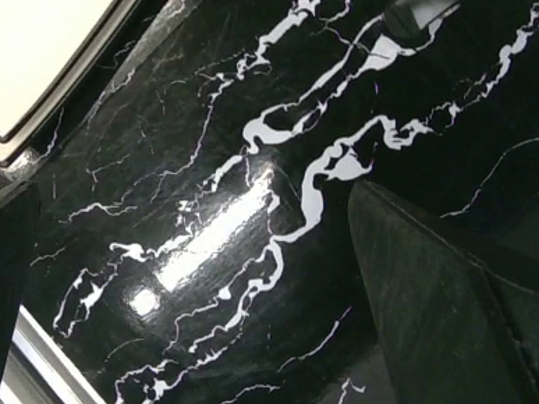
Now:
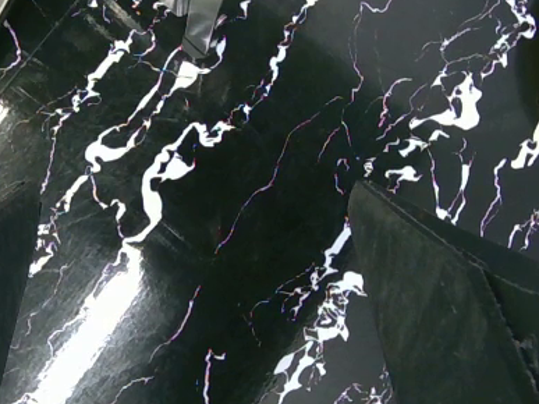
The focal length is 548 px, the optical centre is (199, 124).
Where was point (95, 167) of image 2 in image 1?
[252, 149]
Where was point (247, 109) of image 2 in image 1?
[454, 110]
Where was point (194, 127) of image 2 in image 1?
[379, 121]
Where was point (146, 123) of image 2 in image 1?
[322, 106]
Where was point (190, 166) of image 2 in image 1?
[365, 168]
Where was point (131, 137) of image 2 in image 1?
[300, 120]
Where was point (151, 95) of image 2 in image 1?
[333, 73]
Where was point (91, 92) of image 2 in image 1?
[260, 59]
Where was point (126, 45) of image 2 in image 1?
[311, 5]
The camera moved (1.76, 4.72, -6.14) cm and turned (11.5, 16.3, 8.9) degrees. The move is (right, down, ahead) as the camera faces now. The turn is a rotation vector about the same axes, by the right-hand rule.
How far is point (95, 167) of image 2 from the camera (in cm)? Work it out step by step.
In image 1: (252, 149)
Lens distortion: small
With the camera's turn undone = (252, 149) rotated by (-11.5, -16.3, -8.9) degrees = (106, 267)
Disparity in y = 267 - 167 = 100 px
Pixels from centre = 267 - 124 = 143 px
Depth = (focal length * move down - pixels from centre * move ahead) / disparity = (548 * 4.72 - 143 * (-6.14)) / 100 = (2586.56 - (-878.02)) / 100 = 3464.58 / 100 = 34.6 cm
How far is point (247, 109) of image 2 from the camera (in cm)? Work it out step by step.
In image 1: (454, 110)
Lens distortion: small
With the camera's turn undone = (454, 110) rotated by (-11.5, -16.3, -8.9) degrees = (287, 193)
Disparity in y = 193 - 109 = 84 px
Pixels from centre = 193 - 124 = 69 px
Depth = (focal length * move down - pixels from centre * move ahead) / disparity = (548 * 4.72 - 69 * (-6.14)) / 84 = (2586.56 - (-423.66)) / 84 = 3010.22 / 84 = 35.8 cm
